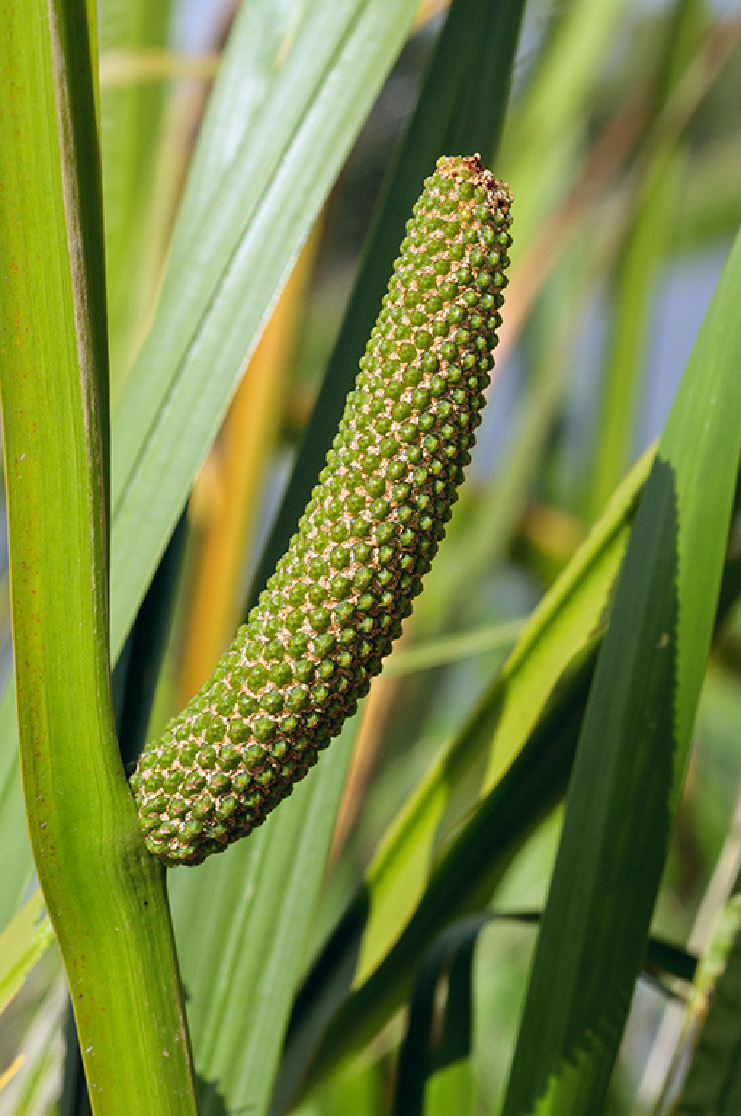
the bumpy floret seen at x=346, y=534 to the surface at x=77, y=461 dist (mm): 24
front-most of the surface at x=34, y=118, the surface at x=153, y=538: surface at x=34, y=118
the surface at x=153, y=538 / the surface at x=34, y=118 distance (mm): 53
